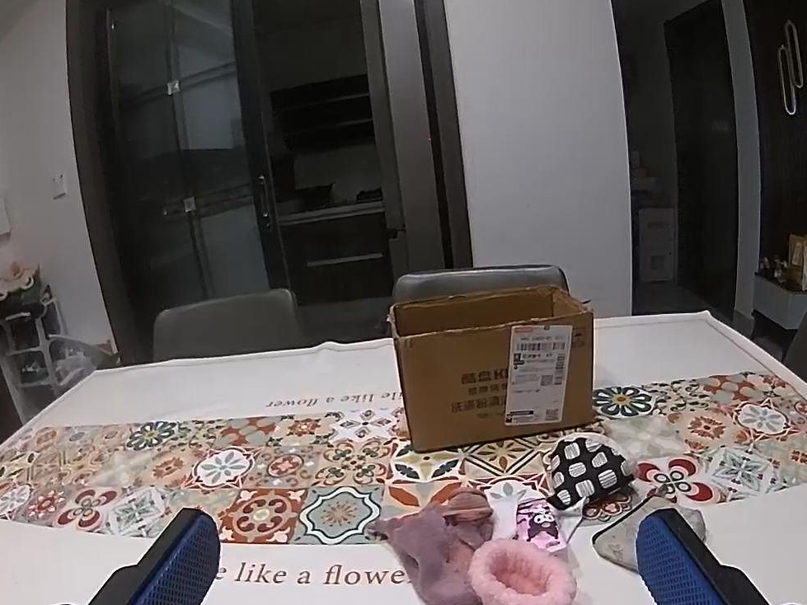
Hey, how wide's the brown cardboard box near (458,360)? Tell me briefly.
Best guess: 22.6 cm.
